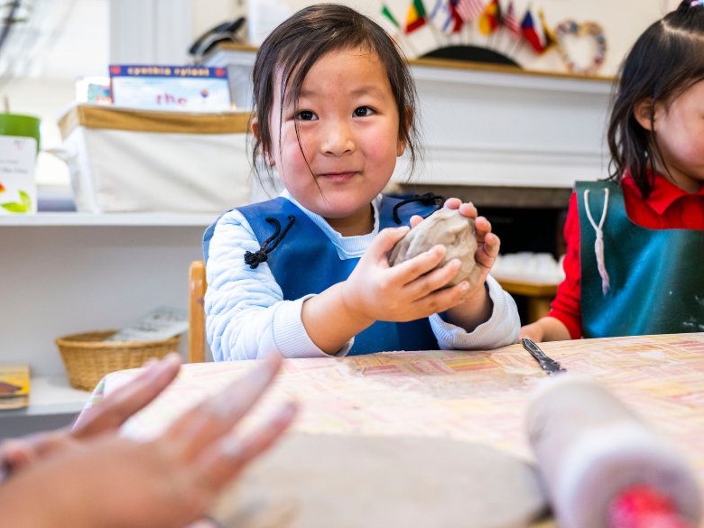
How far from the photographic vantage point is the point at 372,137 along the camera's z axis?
3.34ft

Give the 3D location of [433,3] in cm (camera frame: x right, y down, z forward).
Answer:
(26, -85, 254)

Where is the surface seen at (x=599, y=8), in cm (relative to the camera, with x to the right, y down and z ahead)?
(86, -89, 274)

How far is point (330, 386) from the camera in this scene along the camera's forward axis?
0.64 meters

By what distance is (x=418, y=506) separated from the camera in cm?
37

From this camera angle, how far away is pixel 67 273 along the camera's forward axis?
2.11 meters

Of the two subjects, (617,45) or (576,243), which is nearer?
(576,243)

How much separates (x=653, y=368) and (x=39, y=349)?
178 cm

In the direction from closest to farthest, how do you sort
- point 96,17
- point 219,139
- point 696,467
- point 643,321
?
point 696,467 < point 643,321 < point 219,139 < point 96,17

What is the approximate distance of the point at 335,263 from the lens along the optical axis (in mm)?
1089

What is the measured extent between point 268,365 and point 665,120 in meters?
1.10

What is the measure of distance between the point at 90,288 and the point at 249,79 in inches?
27.9

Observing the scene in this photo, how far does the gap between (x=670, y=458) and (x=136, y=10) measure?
2.32m

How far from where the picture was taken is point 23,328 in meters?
2.08

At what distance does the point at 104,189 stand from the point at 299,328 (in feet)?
3.73

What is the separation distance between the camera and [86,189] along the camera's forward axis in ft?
6.01

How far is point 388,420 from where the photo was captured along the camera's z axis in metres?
0.54

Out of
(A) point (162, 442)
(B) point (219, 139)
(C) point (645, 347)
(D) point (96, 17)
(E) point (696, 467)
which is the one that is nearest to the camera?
(A) point (162, 442)

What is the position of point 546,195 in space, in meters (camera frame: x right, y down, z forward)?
(0.64, -0.23, 2.60)

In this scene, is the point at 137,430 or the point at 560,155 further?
the point at 560,155

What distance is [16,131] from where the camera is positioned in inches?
71.5

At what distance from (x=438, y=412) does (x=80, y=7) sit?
2228 mm

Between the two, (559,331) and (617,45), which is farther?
(617,45)
